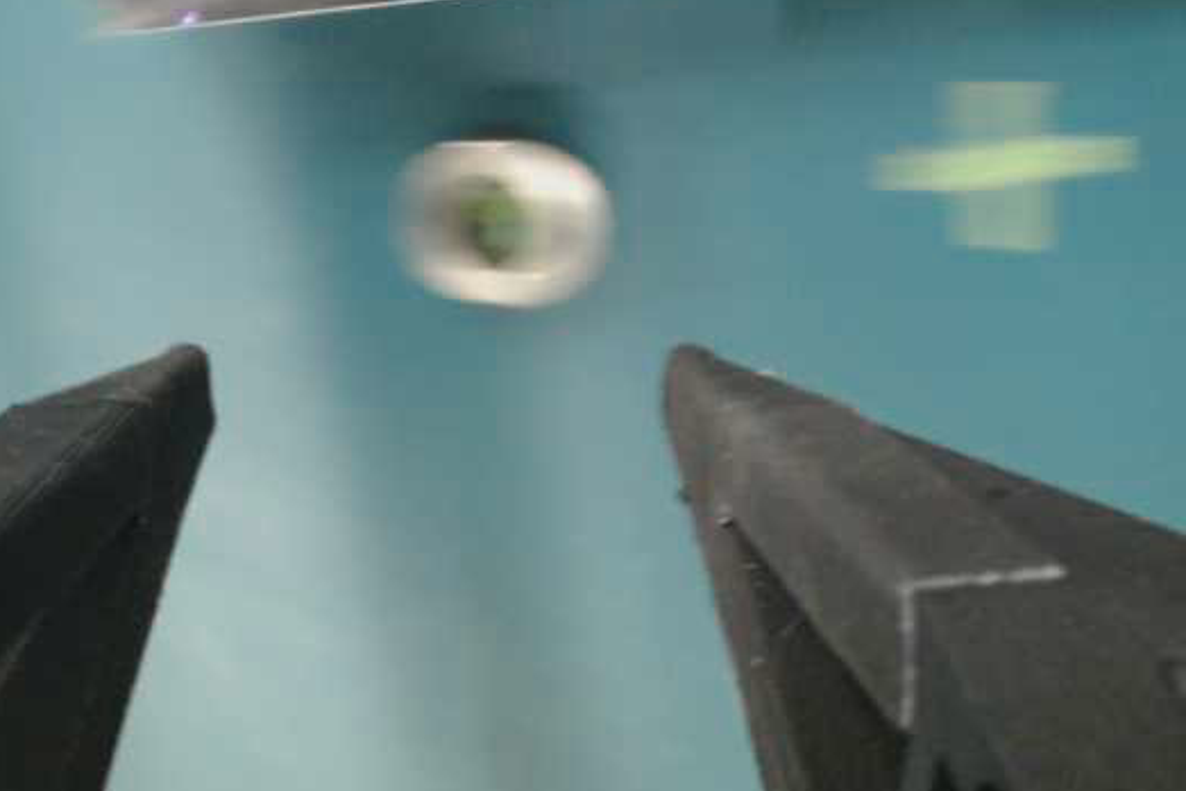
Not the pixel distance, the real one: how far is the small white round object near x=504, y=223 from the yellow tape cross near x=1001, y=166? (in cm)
Roughly 7.2 centimetres.
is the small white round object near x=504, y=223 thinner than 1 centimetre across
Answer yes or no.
No.
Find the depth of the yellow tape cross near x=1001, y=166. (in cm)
Roughly 21.1 centimetres.
